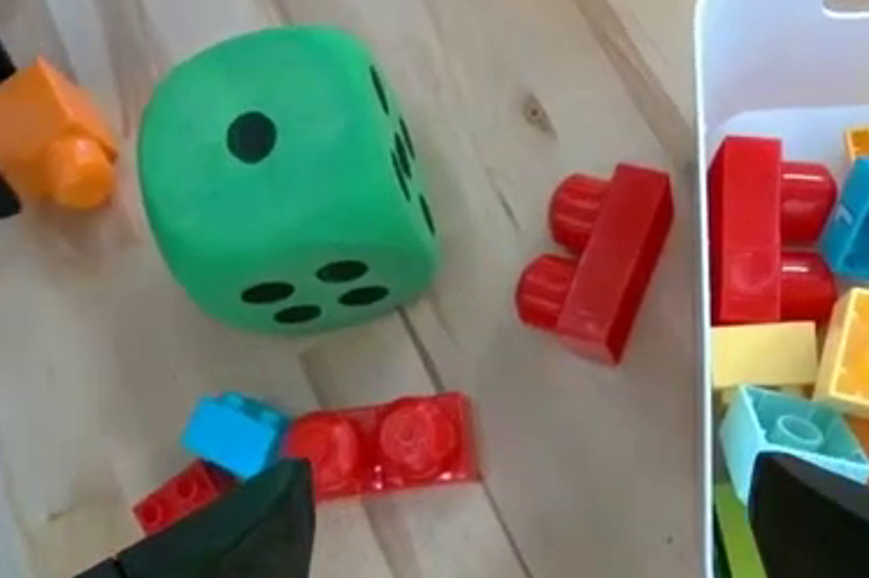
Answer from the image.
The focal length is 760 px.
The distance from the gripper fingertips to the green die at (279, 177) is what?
~0.156 meters

